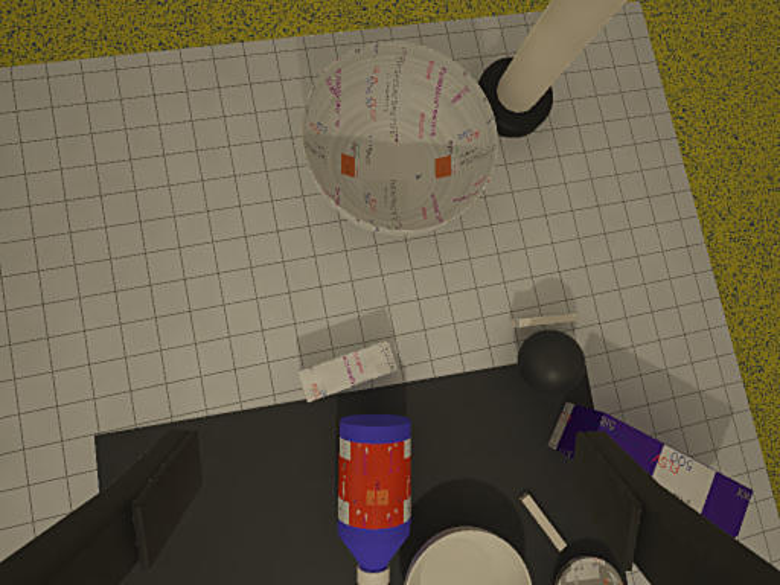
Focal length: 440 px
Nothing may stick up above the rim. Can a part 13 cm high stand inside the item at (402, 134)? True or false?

False.

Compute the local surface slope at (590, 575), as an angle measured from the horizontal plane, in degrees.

0 deg.

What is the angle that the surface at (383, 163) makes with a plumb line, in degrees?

90 deg.

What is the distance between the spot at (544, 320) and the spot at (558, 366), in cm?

6 cm.

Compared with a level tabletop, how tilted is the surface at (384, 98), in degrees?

46 deg.

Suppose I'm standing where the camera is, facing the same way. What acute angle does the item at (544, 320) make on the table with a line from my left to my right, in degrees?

5 deg.

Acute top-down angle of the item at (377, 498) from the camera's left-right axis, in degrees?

89 deg.

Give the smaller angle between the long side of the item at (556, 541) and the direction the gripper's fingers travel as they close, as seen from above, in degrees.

53 deg.

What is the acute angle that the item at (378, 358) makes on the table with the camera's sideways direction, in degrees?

19 deg.

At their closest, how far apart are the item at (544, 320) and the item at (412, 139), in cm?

13 cm.

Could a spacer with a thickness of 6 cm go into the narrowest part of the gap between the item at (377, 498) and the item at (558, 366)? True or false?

True.

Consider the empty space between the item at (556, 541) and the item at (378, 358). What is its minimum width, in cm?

19 cm.

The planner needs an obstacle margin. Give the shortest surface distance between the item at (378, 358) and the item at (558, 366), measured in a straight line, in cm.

13 cm.

